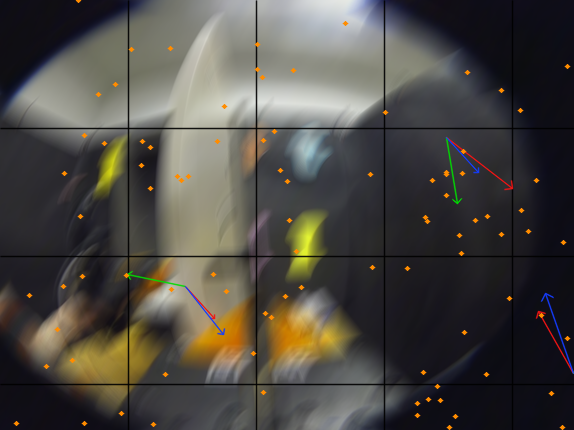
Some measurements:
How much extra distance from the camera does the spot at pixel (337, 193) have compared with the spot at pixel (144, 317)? About 79.6 cm further away.
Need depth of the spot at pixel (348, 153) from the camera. 129.3 cm.
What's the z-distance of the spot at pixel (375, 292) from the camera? Estimated at 91.8 cm.
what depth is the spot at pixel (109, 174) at It's about 80.6 cm away.
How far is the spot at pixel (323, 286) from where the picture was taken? It's roughly 110.9 cm from the lens.
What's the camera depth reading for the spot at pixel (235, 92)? Its depth is about 124.5 cm.
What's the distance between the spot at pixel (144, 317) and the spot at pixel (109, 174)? They're about 104.1 cm apart.
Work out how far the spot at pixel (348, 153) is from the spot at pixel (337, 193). That's roughly 37.8 cm.
